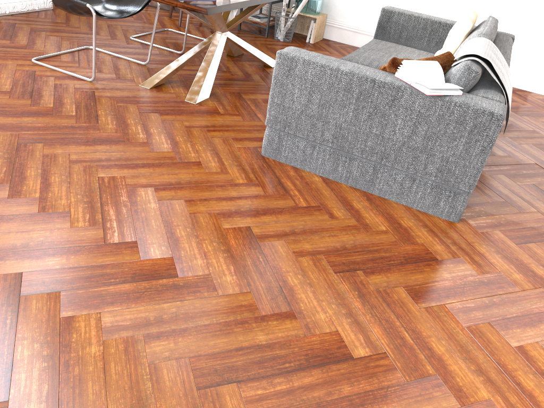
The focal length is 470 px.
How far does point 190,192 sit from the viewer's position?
247 centimetres

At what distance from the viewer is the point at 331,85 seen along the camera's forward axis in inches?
101

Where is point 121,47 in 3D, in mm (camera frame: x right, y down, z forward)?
(-1408, -1563, 4402)

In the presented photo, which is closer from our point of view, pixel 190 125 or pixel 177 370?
pixel 177 370

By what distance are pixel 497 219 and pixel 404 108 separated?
88 centimetres

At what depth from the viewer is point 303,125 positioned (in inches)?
108

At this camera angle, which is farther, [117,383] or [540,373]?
[540,373]

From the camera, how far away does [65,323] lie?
64.6 inches

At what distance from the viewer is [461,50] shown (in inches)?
110

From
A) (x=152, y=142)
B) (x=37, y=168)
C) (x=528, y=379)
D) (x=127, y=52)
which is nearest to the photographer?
(x=528, y=379)

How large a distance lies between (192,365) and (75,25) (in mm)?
4382

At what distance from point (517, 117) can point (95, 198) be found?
12.7 feet

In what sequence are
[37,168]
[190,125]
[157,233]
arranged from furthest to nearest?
[190,125] > [37,168] > [157,233]

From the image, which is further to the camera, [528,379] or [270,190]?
[270,190]

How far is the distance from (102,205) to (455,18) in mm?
4684

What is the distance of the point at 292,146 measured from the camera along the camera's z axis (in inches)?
111

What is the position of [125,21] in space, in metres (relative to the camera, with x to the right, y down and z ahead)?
(-1.62, -2.13, 5.20)

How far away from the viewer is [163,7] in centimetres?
609

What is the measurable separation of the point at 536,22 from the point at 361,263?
4.30 meters

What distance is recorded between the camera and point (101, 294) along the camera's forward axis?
5.84ft

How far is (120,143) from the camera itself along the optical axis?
2.81 metres

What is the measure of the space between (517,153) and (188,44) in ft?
10.7

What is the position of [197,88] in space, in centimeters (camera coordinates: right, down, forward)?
(-56, -96, 359)
